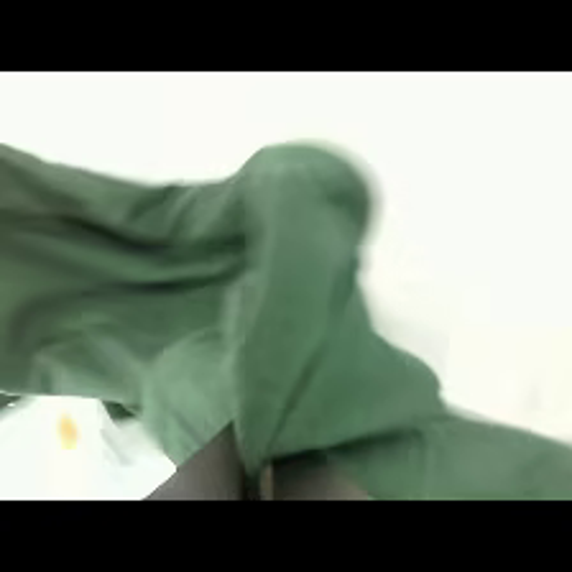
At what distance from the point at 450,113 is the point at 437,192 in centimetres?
3.7

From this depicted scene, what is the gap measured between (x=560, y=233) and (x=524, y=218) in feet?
0.054

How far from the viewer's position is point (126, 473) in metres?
0.515

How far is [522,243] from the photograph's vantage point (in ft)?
0.887

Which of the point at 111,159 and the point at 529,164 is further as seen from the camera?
the point at 111,159

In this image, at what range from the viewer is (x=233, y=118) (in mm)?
383

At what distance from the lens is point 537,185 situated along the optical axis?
0.856 ft

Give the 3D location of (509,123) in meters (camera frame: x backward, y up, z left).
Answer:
(-0.265, 0.088, -0.118)

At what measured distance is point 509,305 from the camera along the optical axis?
28.0 cm

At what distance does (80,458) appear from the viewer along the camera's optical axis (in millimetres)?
562

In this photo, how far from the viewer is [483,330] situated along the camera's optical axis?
290 mm

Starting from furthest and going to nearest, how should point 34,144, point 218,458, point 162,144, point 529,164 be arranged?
point 34,144 → point 162,144 → point 529,164 → point 218,458

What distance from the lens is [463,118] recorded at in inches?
10.92

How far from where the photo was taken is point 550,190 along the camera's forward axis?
258 millimetres

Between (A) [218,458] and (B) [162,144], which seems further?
(B) [162,144]

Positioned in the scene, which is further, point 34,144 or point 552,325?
point 34,144

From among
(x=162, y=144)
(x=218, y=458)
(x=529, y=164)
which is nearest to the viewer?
(x=218, y=458)

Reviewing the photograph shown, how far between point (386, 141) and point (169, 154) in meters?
0.185

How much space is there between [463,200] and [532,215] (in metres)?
0.033

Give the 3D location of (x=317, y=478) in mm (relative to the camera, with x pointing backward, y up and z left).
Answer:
(-142, -39, -17)

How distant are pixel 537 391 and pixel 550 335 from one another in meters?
0.028

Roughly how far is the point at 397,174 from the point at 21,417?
49.7 cm

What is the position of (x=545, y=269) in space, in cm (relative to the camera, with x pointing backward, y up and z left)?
(-26.6, 2.2, -13.4)
